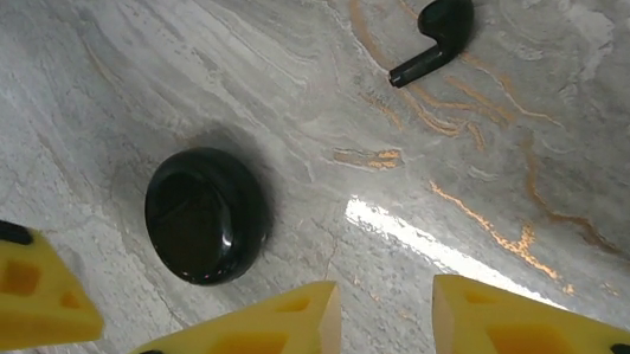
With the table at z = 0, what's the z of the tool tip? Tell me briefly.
The drop is 4.9 cm.
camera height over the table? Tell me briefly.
The camera is at 12.9 cm.
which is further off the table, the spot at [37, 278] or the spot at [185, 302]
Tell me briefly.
The spot at [37, 278] is higher.
